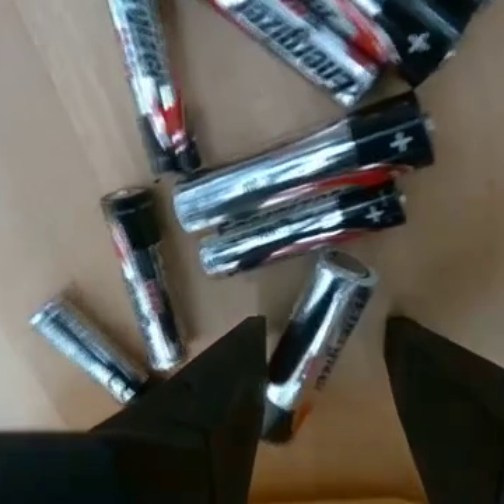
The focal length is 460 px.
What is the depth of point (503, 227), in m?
0.09
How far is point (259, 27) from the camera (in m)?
0.08
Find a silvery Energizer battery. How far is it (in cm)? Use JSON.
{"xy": [335, 298], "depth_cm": 9.3}
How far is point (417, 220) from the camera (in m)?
0.10
